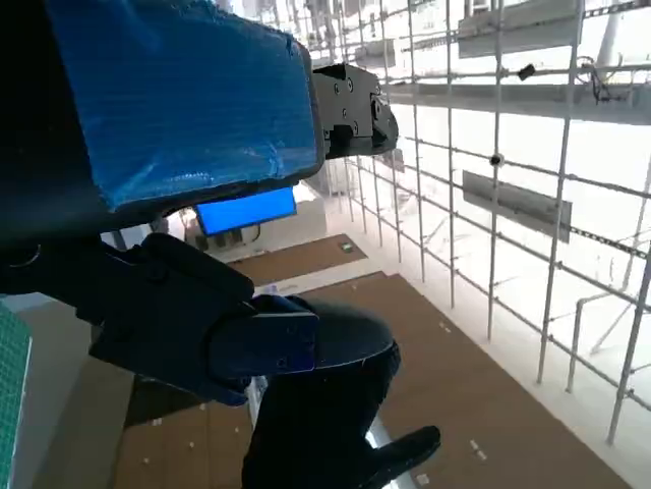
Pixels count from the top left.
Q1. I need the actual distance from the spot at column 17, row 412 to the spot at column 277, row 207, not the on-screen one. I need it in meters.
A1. roughly 1.172 meters

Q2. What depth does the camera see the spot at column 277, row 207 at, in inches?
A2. roughly 60.8 inches

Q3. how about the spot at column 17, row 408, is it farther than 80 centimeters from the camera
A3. no

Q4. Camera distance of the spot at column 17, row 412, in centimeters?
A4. roughly 43.2 centimeters

